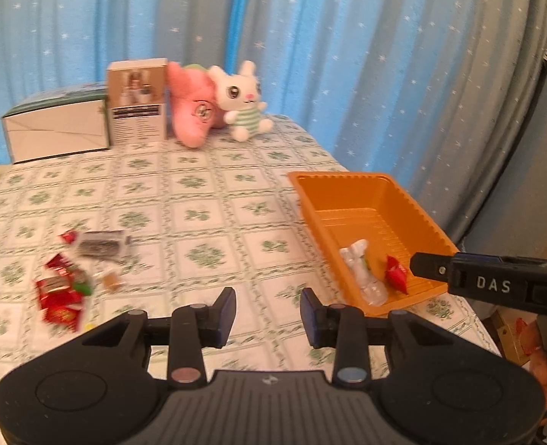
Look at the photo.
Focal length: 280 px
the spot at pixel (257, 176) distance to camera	55 centimetres
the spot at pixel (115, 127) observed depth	55 centimetres
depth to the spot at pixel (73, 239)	33 centimetres
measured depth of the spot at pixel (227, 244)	40 centimetres
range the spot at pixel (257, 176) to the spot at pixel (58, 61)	82 centimetres
